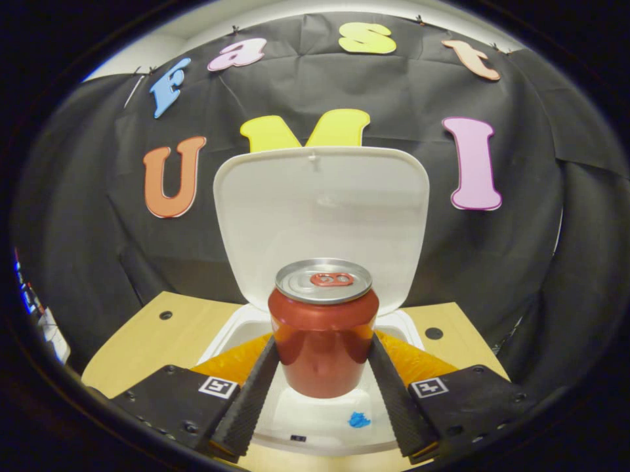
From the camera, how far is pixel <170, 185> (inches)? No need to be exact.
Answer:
about 22 inches
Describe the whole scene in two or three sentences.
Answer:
A two-fingered gripper holds a red drink can over a white container whose lid stands open on a light wooden table. Behind it hangs a black cloth decorated with large colorful letters spelling "Fast UMI". The view is a round fisheye image with dark edges.
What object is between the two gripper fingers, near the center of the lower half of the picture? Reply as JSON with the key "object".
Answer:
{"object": "red drink can"}
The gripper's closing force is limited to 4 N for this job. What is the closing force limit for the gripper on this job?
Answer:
4 N
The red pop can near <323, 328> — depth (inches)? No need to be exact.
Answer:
about 3 inches
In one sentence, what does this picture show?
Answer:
A fisheye view shows a gripper holding a red can in front of an open white container, with colorful letters on a black backdrop.
